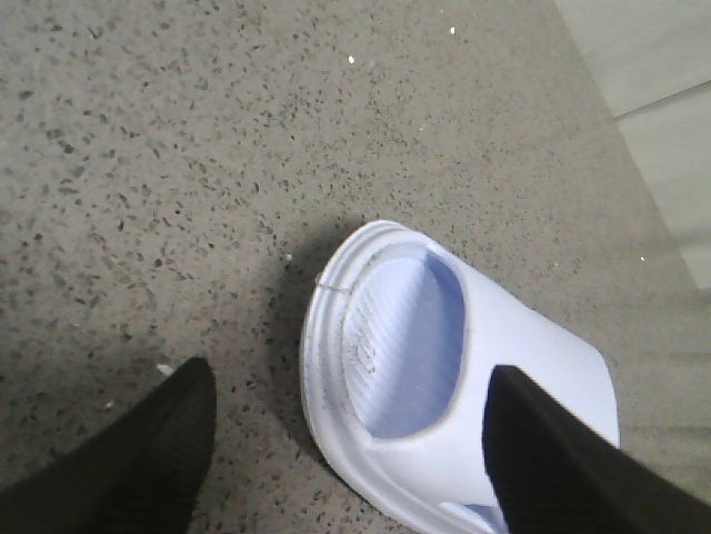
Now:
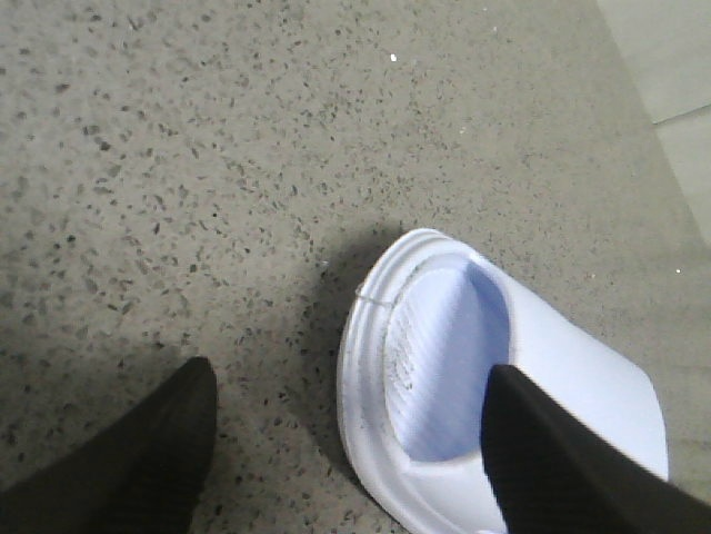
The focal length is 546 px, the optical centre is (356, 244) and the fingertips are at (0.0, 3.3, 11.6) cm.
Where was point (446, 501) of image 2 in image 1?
[406, 474]
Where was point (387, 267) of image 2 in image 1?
[345, 256]
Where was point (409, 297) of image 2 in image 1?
[368, 285]
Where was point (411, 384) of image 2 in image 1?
[374, 368]
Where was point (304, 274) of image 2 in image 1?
[268, 267]
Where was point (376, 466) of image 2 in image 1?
[338, 444]
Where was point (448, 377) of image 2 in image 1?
[411, 362]
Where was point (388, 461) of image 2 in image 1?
[350, 438]
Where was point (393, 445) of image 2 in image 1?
[354, 423]
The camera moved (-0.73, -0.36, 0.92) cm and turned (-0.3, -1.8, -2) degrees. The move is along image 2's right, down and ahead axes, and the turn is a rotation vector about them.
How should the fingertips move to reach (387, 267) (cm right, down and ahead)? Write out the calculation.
Match in image 1: (345, 256)
Lens distortion: small
Without the rotation = (345, 256) rotated by (0.3, 1.8, 2) degrees = (362, 253)
Shift in x = 362 − 387 = -25 px
Pixels from centre = 362 − 356 = 6 px
Depth = (focal length × move right − pixels from centre × move ahead) ÷ shift = (546 × (-0.73) − 6 × 0.92) ÷ (-25) = (-398.58 − 5.52) ÷ (-25) = -404.1 ÷ (-25) = 16.2 cm
Right of the camera = (x − centre x) × depth ÷ focal length = (387 − 356) × 16.2 ÷ 546 = 0.9 cm
Down from the camera = (y − centre y) × depth ÷ focal length = (267 − 244) × 16.2 ÷ 546 = 0.7 cm
From the fingertips = (right, down, depth) − fingertips = (0.9, 0.7, 16.2) − (0.0, 3.3, 11.6) = (0.9, -2.6, 4.6) cm
Between the fingers? no
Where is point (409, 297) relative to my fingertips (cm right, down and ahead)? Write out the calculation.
Match in image 1: (368, 285)
Lens distortion: small
Without the rotation = (368, 285) rotated by (0.3, 1.8, 2) degrees = (384, 283)
Shift in x = 384 − 409 = -25 px
Pixels from centre = 384 − 356 = 28 px
Depth = (focal length × move right − pixels from centre × move ahead) ÷ shift = (546 × (-0.73) − 28 × 0.92) ÷ (-25) = (-398.58 − 25.76) ÷ (-25) = -424.34 ÷ (-25) = 17.0 cm
Right of the camera = (x − centre x) × depth ÷ focal length = (409 − 356) × 17.0 ÷ 546 = 1.7 cm
Down from the camera = (y − centre y) × depth ÷ focal length = (297 − 244) × 17.0 ÷ 546 = 1.7 cm
From the fingertips = (right, down, depth) − fingertips = (1.7, 1.7, 17.0) − (0.0, 3.3, 11.6) = (1.7, -1.6, 5.4) cm
Between the fingers? no
